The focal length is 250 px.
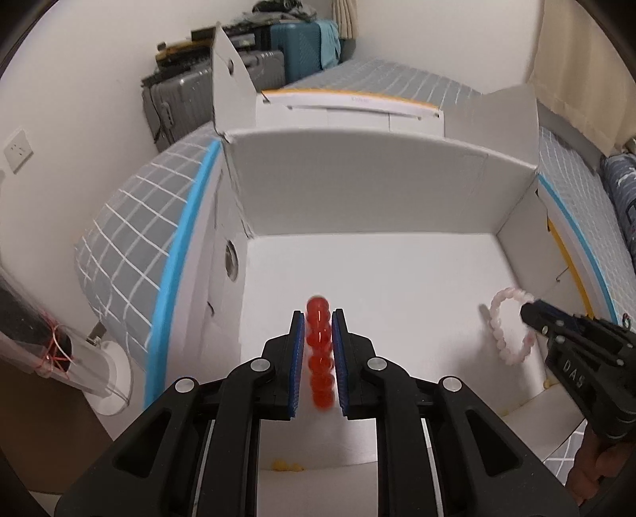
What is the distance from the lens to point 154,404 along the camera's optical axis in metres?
0.052

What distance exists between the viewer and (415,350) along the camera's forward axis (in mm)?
192

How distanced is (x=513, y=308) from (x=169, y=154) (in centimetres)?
57.7

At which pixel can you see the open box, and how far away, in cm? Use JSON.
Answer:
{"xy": [358, 191], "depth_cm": 21.4}

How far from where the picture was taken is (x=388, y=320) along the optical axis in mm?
208

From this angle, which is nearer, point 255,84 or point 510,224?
point 510,224

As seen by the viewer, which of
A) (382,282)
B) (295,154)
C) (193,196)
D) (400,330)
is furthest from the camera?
(382,282)

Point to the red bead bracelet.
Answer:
(319,350)

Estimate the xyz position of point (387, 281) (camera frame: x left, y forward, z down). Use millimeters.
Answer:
(-69, 230, 20)

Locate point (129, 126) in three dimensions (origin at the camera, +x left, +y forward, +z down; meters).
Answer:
(0.588, 0.508, -0.424)

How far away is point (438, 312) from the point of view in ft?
0.699

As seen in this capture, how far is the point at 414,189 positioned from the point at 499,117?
21.4 centimetres

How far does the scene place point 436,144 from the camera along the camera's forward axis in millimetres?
172

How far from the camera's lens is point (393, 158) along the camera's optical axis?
0.607ft

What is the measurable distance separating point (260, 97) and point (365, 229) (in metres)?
0.292

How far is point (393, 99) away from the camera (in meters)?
0.354

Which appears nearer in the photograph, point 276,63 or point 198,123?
point 198,123

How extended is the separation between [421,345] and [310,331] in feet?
0.419

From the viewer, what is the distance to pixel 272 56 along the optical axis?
59.3 cm
